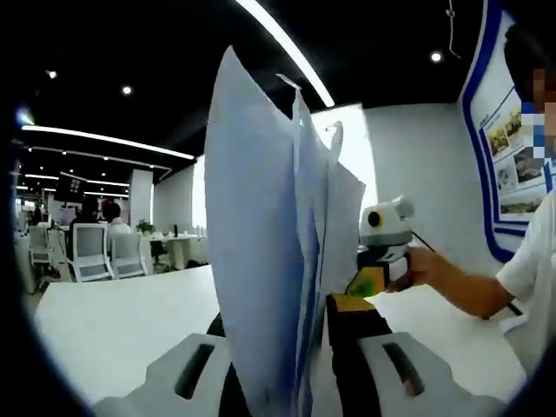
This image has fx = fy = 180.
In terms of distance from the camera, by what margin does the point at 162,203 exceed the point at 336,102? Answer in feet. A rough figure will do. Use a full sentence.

Along the viewing axis, the point at 162,203 lies beyond the point at 336,102 by 9ft.

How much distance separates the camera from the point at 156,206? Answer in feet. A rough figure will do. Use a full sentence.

In camera coordinates, the point at 156,206 has a depth of 18ft.

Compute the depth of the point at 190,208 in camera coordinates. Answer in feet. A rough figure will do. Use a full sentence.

The point at 190,208 is at a depth of 14ft.

